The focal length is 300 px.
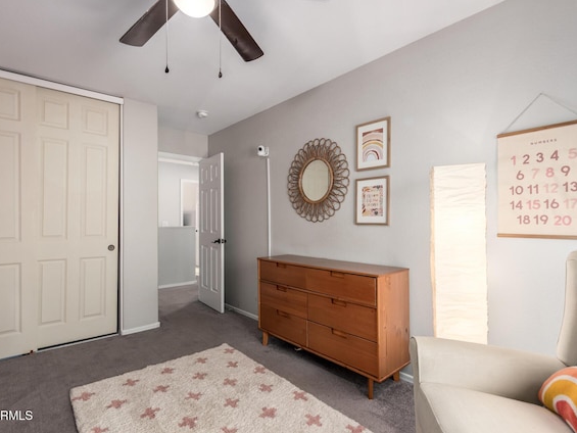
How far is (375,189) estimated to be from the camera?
245 centimetres

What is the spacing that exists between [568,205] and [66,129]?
3914 millimetres

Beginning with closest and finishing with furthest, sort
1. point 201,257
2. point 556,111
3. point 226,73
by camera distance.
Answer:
point 556,111
point 226,73
point 201,257

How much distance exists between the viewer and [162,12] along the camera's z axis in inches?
59.7

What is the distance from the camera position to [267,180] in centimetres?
354

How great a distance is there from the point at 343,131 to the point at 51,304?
313 cm

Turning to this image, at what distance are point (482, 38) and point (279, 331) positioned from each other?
2.62 meters

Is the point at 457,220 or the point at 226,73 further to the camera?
the point at 226,73

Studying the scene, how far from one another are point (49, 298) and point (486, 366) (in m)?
3.42

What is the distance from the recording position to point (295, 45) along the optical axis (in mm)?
2249

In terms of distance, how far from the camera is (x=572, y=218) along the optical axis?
1.59 meters

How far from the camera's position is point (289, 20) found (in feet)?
6.50

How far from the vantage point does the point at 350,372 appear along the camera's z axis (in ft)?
7.76

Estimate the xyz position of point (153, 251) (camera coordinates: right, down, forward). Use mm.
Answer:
(-1522, 398, 3431)

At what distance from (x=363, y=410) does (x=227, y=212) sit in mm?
2947

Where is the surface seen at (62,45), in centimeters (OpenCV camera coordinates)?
(-166, -126, 224)

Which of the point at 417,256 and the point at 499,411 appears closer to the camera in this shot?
the point at 499,411

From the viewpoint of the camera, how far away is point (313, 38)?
217 cm

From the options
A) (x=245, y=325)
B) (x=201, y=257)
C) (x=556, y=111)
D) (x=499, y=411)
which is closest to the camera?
(x=499, y=411)

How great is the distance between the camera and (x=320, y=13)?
191 centimetres

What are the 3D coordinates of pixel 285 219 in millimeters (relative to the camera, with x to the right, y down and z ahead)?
(-34, 28, 3318)

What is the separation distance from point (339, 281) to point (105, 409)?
1.68m

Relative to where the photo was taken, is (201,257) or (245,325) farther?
(201,257)
